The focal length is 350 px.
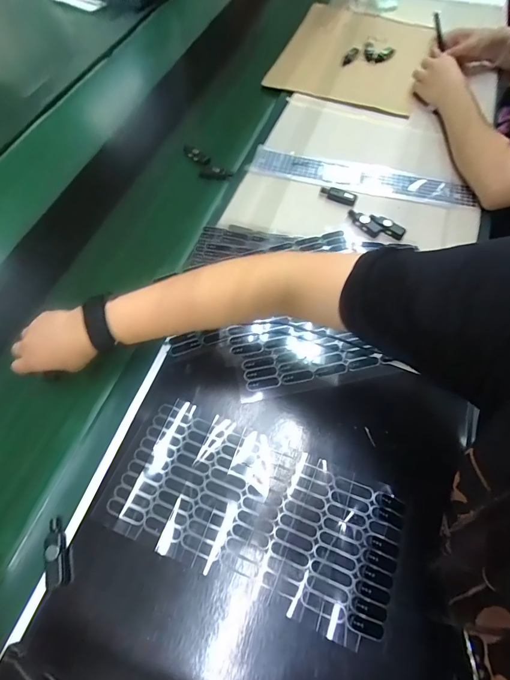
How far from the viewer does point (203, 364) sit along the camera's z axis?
43.1 centimetres

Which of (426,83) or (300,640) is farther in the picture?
(426,83)

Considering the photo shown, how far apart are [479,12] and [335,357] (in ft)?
3.637

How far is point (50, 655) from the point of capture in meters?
0.376

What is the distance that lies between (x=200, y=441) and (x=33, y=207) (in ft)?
2.398

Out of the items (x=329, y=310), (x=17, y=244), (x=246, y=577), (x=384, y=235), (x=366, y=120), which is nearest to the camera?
(x=329, y=310)

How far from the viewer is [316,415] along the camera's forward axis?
16.11 inches

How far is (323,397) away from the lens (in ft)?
1.376

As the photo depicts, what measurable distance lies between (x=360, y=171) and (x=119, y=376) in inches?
19.35

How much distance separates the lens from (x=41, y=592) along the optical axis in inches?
12.33

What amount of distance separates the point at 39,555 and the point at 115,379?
18.7cm

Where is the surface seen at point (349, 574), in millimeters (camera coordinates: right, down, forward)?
(88, 219, 331)

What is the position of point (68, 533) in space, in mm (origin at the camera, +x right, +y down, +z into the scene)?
(-181, 188, 344)

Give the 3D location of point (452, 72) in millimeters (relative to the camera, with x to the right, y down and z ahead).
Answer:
(361, -488, 648)

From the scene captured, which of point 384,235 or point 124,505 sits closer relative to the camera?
point 124,505

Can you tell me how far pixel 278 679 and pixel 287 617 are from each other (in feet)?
0.140

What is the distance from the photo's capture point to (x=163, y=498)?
362mm

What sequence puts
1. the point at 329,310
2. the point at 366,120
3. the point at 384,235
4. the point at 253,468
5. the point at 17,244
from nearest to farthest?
the point at 329,310 → the point at 253,468 → the point at 384,235 → the point at 366,120 → the point at 17,244

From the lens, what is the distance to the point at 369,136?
0.683 metres

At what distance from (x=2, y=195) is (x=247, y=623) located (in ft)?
2.936

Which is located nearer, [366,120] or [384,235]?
[384,235]

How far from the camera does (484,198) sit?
0.552m

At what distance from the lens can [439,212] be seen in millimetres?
553
